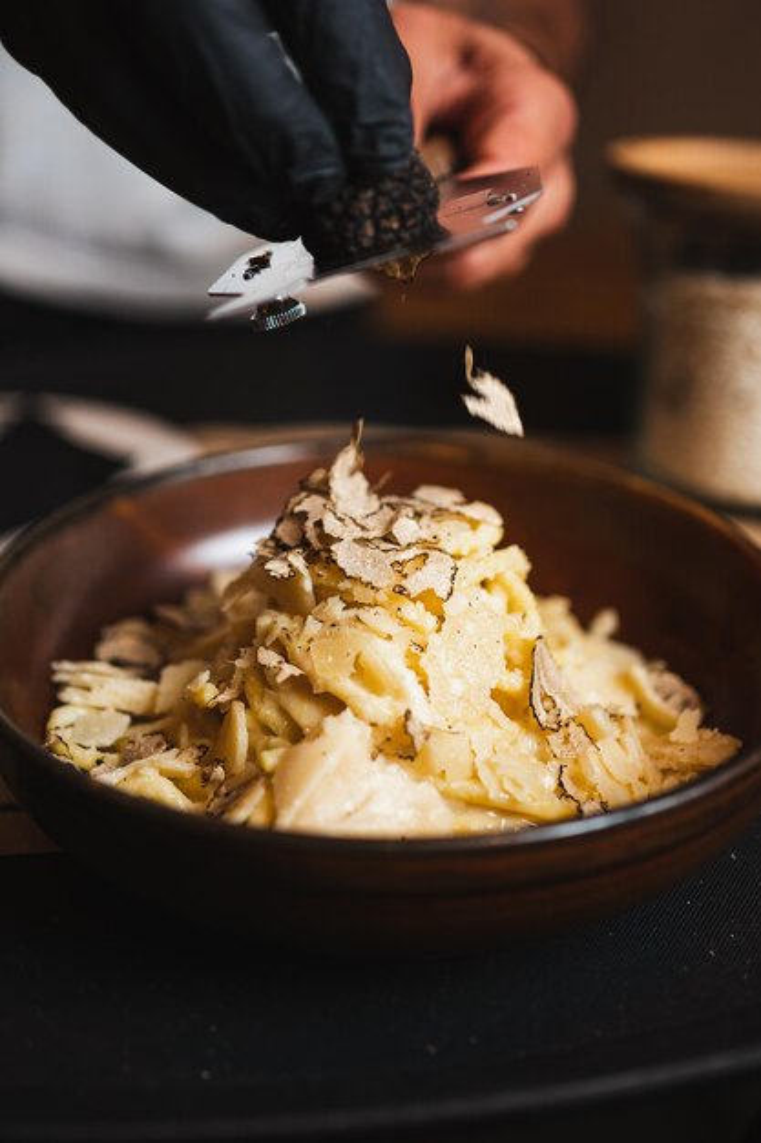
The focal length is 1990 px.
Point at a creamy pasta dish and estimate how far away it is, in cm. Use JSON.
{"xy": [376, 685], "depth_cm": 46.3}
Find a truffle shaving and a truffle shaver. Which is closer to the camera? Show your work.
Truffle shaving: at (491, 400), depth ≈ 50.7 cm
Truffle shaver: at (296, 265), depth ≈ 45.5 cm
Depths: 45.5 < 50.7
Answer: truffle shaver
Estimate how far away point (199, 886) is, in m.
0.412
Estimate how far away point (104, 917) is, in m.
0.458
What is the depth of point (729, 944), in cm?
45.2
